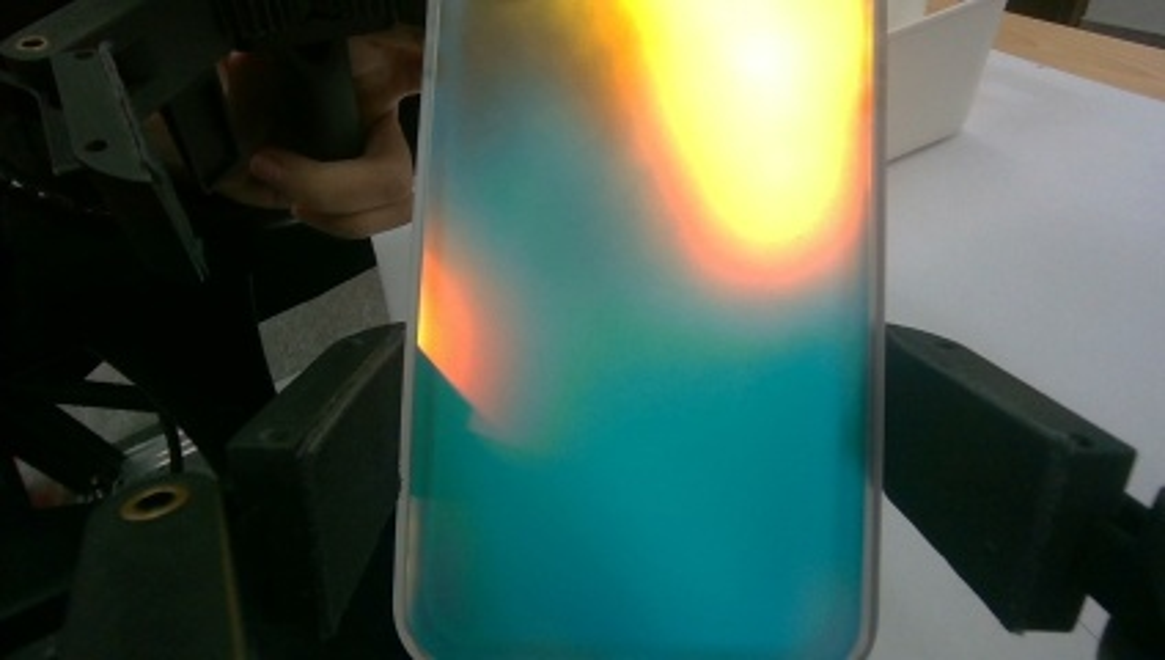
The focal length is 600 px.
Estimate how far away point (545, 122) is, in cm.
8.5
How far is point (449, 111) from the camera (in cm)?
8.7
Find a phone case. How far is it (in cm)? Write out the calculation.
Position in the image: (636, 521)
Opposite edges: (410, 330), (880, 330)
Size in the image = 880 - 410 = 470 px
True size ~ 6.6 cm
Depth = focal length * true size / size in the image = 600 * 6.6 / 470 = 8.4 cm
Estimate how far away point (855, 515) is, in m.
0.082
